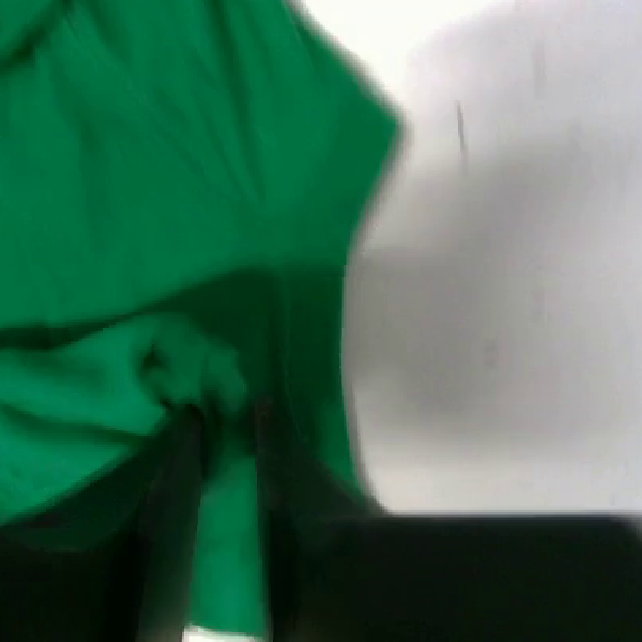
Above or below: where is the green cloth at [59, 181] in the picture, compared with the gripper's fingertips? The green cloth at [59, 181] appears above the gripper's fingertips in the picture.
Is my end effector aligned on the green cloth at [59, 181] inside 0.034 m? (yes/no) no
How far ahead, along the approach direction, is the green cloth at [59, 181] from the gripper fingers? That'd be 0.084 m.
